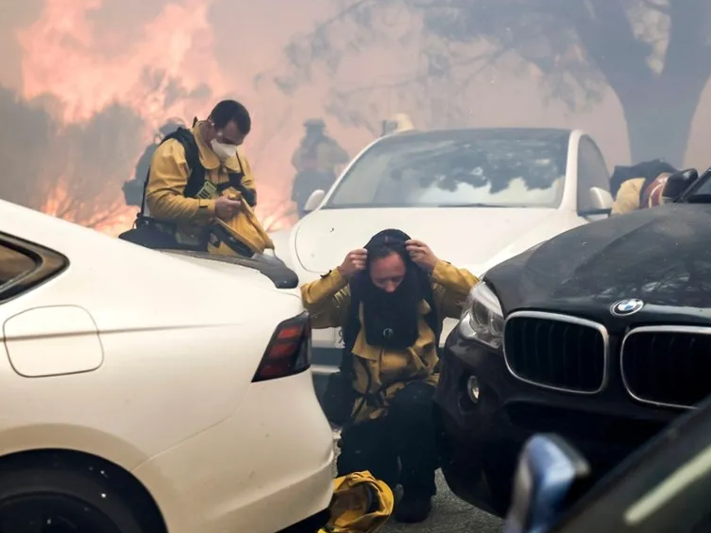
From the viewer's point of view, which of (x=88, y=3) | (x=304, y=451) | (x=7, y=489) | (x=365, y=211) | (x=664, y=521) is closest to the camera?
(x=664, y=521)

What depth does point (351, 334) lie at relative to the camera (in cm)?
389

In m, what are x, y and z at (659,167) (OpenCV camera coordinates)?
(2.39, -0.78, 6.96)

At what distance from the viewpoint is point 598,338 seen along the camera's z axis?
2421 millimetres

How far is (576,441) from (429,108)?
24.6 feet

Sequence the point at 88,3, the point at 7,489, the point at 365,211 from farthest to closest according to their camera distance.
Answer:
1. the point at 88,3
2. the point at 365,211
3. the point at 7,489

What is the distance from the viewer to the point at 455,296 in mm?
3891

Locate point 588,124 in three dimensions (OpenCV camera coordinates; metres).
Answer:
(2.73, -1.67, 10.37)

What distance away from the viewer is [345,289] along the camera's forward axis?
394cm

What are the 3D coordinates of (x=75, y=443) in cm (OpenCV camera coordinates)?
(-67, 42, 210)

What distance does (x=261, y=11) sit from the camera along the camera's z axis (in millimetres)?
9049

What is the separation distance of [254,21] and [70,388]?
7.50 metres

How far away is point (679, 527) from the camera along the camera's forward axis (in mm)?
1068

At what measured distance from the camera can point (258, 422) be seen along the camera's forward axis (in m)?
2.36

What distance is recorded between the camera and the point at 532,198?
5.00 m

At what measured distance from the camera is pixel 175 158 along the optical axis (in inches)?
174

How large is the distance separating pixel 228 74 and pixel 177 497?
289 inches

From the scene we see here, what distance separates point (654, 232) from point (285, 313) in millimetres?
1223

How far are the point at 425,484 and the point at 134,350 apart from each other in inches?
64.2

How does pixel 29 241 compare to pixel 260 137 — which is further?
pixel 260 137

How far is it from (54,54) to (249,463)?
720 cm

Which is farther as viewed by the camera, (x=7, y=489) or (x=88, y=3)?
(x=88, y=3)
